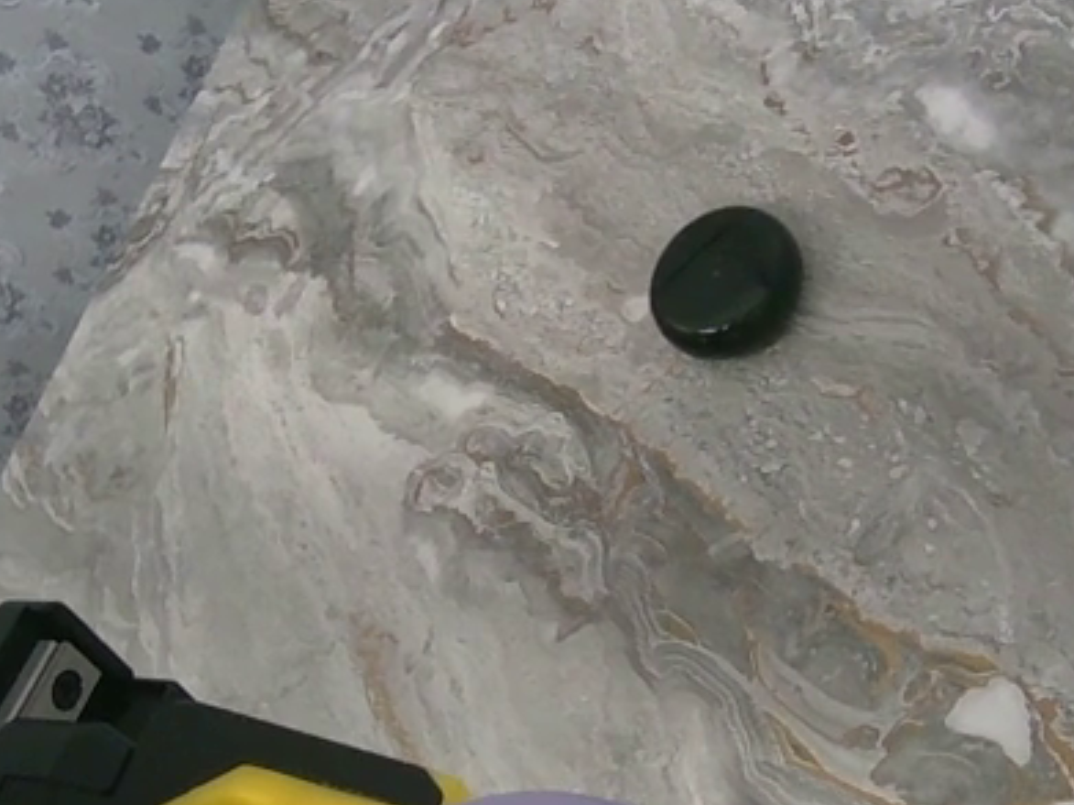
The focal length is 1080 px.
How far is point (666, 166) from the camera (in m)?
0.381
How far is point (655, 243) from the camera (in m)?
0.374
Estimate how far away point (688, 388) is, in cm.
34.7
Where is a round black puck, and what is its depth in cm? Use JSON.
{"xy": [726, 284], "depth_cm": 32.7}
